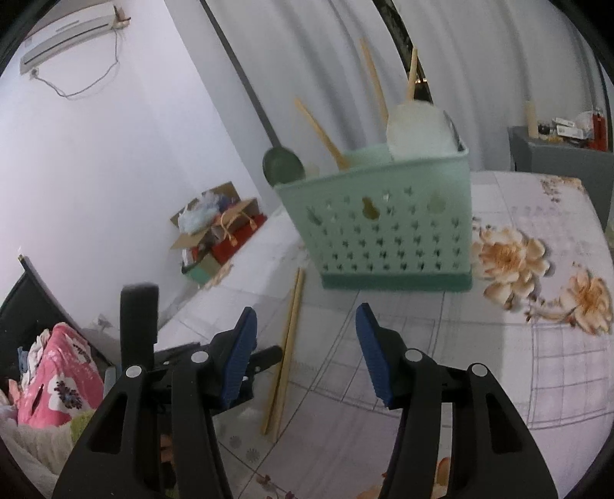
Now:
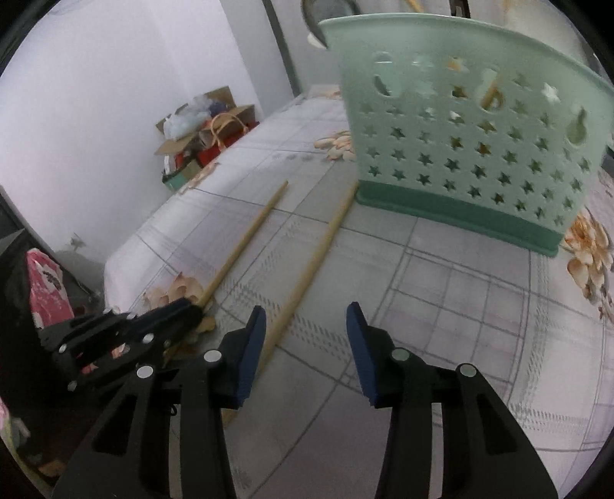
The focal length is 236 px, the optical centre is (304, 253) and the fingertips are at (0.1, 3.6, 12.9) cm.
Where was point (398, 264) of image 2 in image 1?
[344, 321]
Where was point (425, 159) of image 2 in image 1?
[351, 255]
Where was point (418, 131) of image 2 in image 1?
[341, 240]
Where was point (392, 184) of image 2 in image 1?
[338, 274]
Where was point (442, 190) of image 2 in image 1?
[366, 271]
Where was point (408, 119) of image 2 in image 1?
[335, 235]
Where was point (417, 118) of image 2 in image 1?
[339, 233]
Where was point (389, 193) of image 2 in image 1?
[338, 279]
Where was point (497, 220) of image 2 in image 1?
[410, 279]
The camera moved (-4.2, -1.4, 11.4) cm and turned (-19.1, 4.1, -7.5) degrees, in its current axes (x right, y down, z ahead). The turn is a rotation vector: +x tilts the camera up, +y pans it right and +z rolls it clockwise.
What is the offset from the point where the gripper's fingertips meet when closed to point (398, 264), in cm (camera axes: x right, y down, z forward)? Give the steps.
Match in image 1: (344, 321)
Lens distortion: small
Corrected for the turn = (344, 321) rotated by (19.1, -4.1, 7.5) degrees = (322, 244)
Shift in x = 322 - 398 = -76 px
Pixels from centre = 322 - 304 = 18 px
Depth = (focal length * move right - pixels from centre * move ahead) / shift = (236 * (-4.2) - 18 * 11.4) / (-76) = (-991.2 - 205.2) / (-76) = -1196.4 / (-76) = 15.7 cm
Right of the camera ~ 6.7 cm
Down from the camera ~ 0.8 cm
Offset = (right, down, depth) - fingertips = (6.7, 0.8, 15.7) - (0.1, 3.6, 12.9) = (6.6, -2.8, 2.8) cm
Between the fingers? no
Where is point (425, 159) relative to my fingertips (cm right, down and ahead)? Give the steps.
Match in image 1: (351, 255)
Lens distortion: too large to triangulate
Depth ~ 13.0 cm
Right of the camera ~ 7.9 cm
Down from the camera ~ -6.1 cm
Offset = (right, down, depth) - fingertips = (7.9, -6.1, 13.0) - (0.1, 3.6, 12.9) = (7.8, -9.7, 0.1) cm
Between the fingers? no
